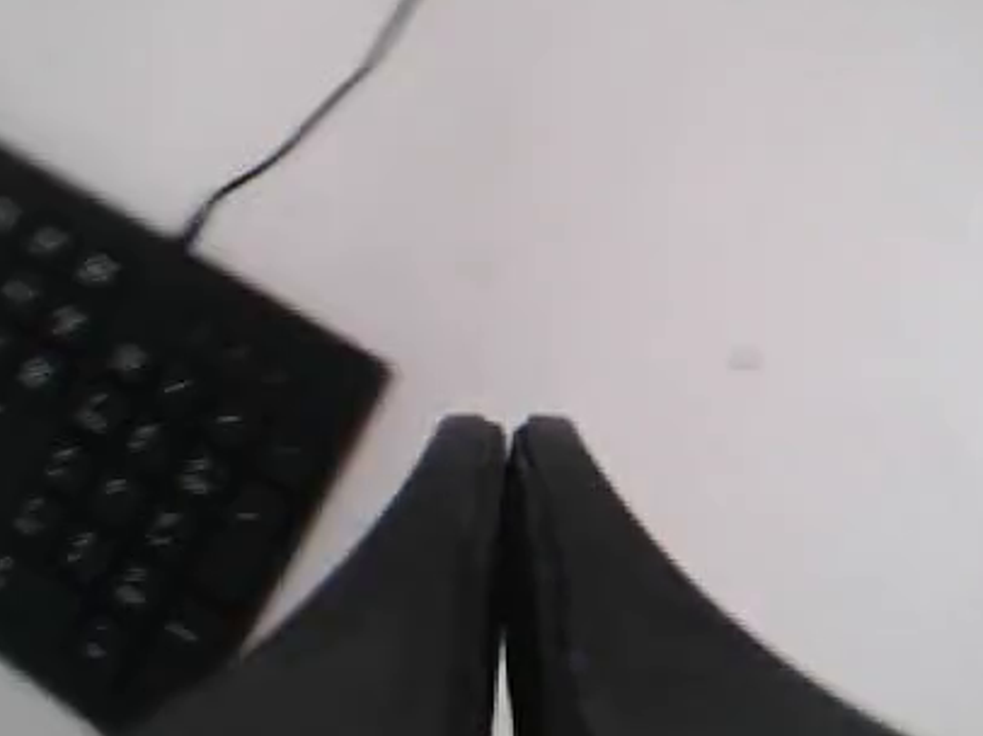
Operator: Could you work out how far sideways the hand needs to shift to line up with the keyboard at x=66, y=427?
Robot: left: 12.9 cm
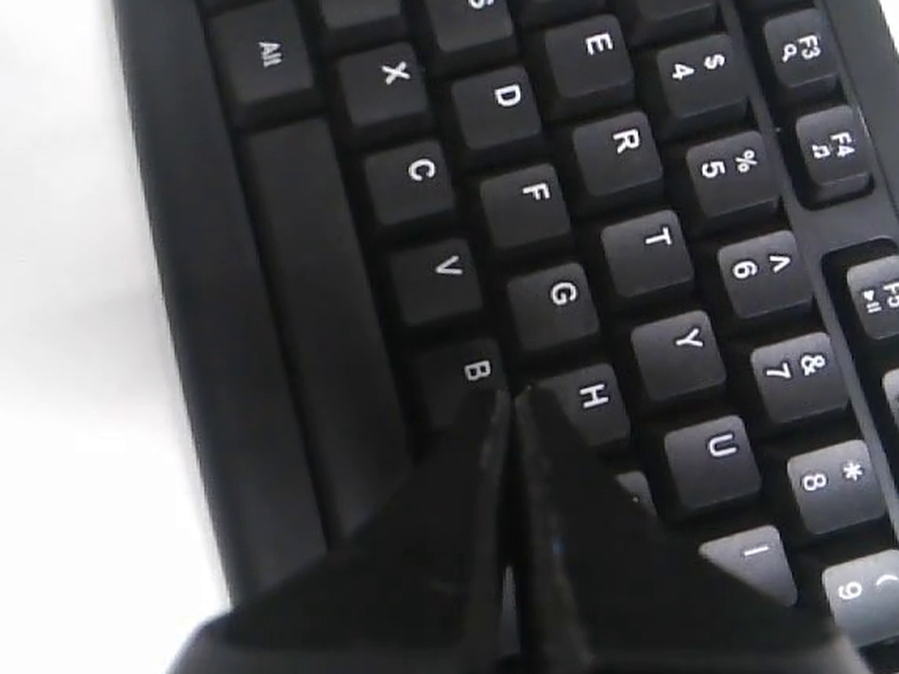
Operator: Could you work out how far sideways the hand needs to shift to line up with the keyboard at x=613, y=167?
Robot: right: 1.9 cm
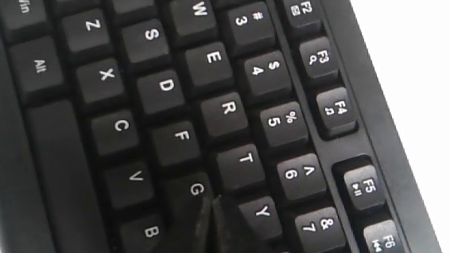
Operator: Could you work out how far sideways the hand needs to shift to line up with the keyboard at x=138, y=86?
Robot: left: 2.5 cm
